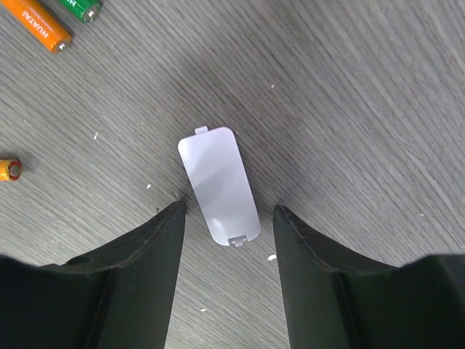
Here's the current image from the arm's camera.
Distance of the orange battery at pixel 47,25 from the gripper fingertips (cm)? Format: JSON
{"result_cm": 10.9}
Does the yellow-orange battery at pixel 10,167 lie closer than 6.9 centimeters to the tips of the claw? Format: JSON
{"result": false}
Is it a move to the right to line the TCP up with the green battery at pixel 86,10? Format: JSON
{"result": false}
